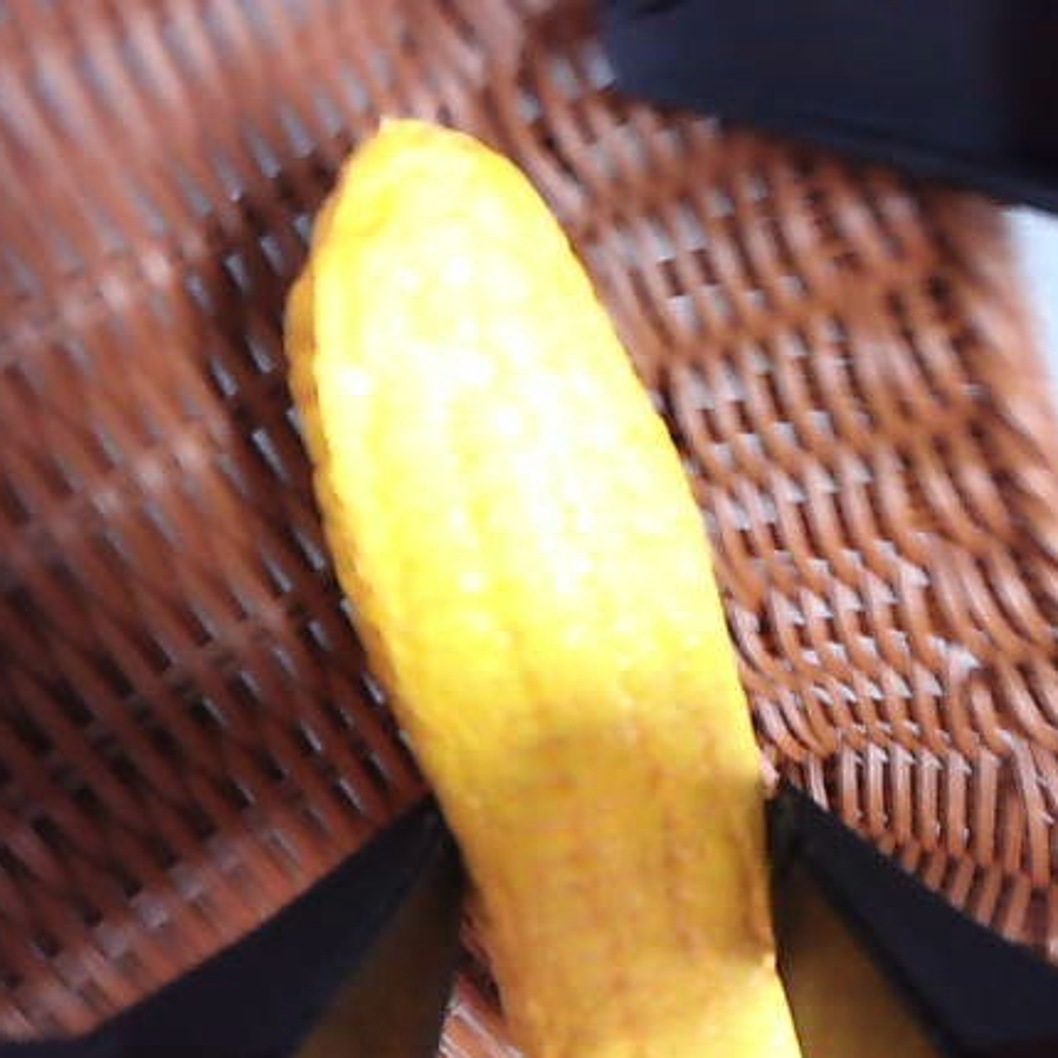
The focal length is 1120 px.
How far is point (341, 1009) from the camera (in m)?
0.09
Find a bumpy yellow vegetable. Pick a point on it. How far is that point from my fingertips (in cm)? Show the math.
Where the fingertips would meet: at (624, 862), depth ≈ 12.3 cm
Bumpy yellow vegetable: at (526, 667), depth ≈ 11.3 cm
Ahead = object depth − fingertip depth = 11.3 − 12.3 = -1.0 cm
Right of the fingertips ≈ -1.0 cm
Down from the fingertips ≈ -2.2 cm
Total distance = √(ahead² + right² + down²) = √((-1.0)² + (-1.0)² + (-2.2)²) = 2.6 cm
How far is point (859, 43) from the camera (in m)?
0.14
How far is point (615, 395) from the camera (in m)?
0.12
